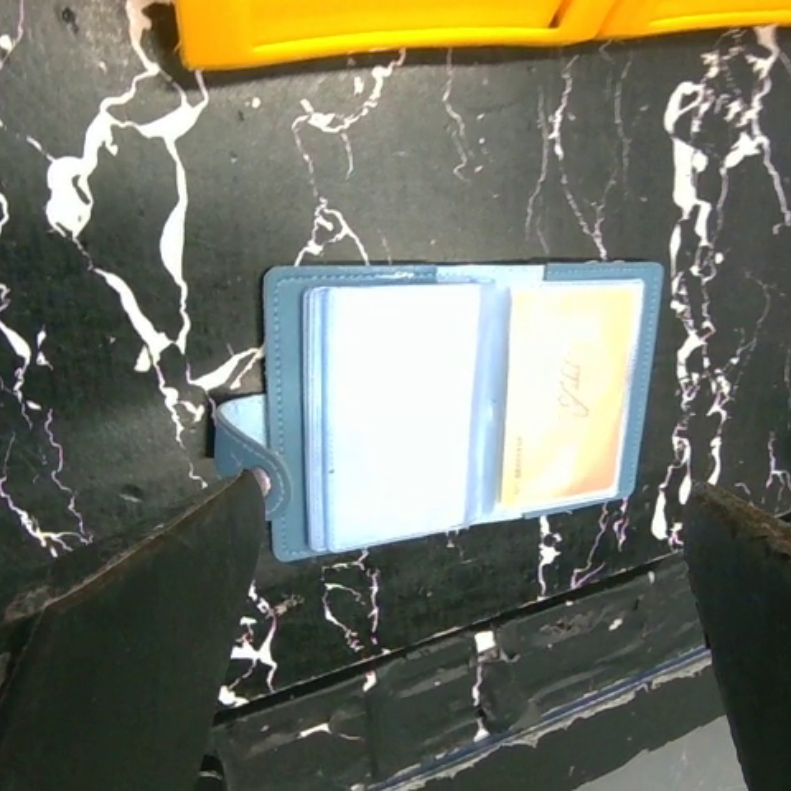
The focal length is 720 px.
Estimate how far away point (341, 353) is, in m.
0.232
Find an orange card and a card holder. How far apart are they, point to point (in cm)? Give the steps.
Orange card: pixel (574, 414), depth ≈ 28.6 cm
Card holder: pixel (388, 414), depth ≈ 24.6 cm
Gap in the image plane ≈ 6.9 cm
Depth gap = 28.6 − 24.6 = 4.0 cm
Total distance = √(gap in the image plane² + depth gap²) = √(6.9² + 4.0²) = 8.0 cm
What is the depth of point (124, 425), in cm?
21.6
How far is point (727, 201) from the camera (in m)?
0.301
